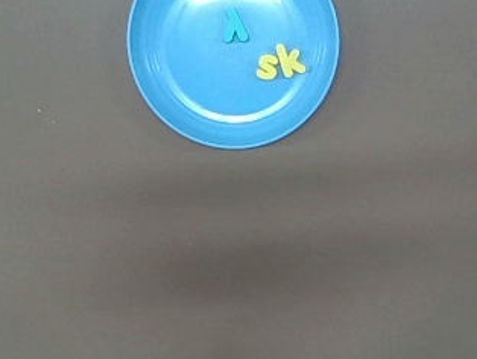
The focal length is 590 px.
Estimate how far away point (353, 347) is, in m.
0.635
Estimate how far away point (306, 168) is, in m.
0.593
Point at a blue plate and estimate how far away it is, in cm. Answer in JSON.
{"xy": [231, 22], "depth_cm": 55.7}
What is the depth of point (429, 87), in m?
0.576
